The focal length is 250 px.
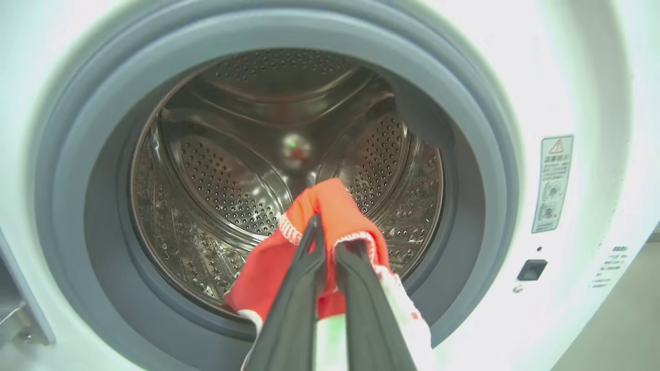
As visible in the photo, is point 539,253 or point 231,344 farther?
point 231,344

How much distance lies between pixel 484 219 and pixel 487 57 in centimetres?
10.4

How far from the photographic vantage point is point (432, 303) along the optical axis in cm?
22.8

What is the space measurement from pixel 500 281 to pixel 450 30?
0.195 metres

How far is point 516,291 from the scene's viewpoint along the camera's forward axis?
210 millimetres

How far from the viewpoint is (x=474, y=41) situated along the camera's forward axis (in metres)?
0.123

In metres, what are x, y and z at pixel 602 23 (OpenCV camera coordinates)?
(0.135, -0.077, 0.115)

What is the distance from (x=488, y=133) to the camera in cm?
14.5

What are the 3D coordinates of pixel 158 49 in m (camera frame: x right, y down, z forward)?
(-0.075, -0.057, 0.109)

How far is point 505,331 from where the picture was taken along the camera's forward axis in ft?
0.752

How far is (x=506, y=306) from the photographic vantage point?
21.6 centimetres

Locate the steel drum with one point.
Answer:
(222, 180)

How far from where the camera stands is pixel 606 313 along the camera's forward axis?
0.210 metres

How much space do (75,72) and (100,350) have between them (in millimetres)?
198

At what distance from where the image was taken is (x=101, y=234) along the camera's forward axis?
17.5cm

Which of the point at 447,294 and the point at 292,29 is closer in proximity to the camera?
the point at 292,29

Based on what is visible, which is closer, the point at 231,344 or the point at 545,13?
the point at 545,13

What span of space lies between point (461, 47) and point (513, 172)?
90 mm
